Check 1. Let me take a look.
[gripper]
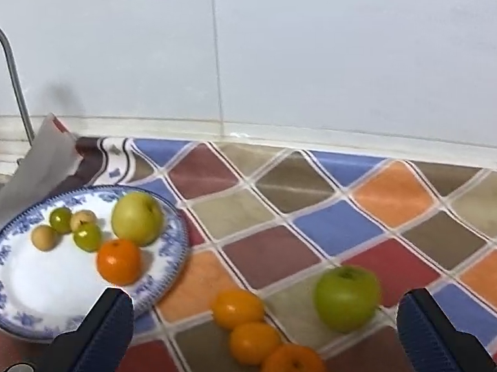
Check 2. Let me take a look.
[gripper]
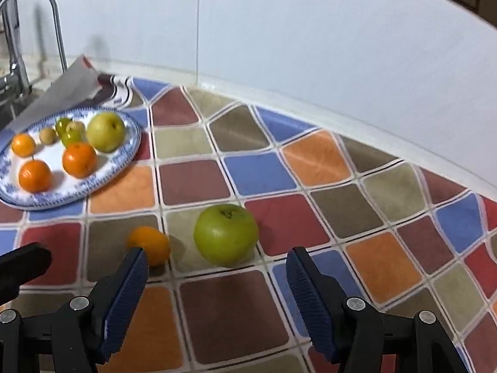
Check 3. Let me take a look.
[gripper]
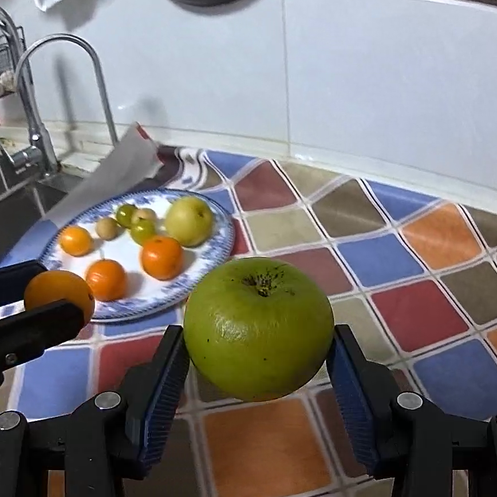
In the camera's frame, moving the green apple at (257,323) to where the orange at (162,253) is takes 8.6cm left, 1.0cm up and 21.2cm forward.
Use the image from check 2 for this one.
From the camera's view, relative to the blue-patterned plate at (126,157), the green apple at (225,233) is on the right.
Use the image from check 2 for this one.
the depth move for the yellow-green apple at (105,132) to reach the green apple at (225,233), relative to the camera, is closer
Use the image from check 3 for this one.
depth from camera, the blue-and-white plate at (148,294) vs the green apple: farther
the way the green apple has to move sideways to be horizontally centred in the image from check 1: left.
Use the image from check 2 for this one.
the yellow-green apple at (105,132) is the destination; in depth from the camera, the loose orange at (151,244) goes farther
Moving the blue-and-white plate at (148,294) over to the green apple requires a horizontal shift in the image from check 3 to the right.
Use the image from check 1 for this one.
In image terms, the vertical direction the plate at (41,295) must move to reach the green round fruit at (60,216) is up.
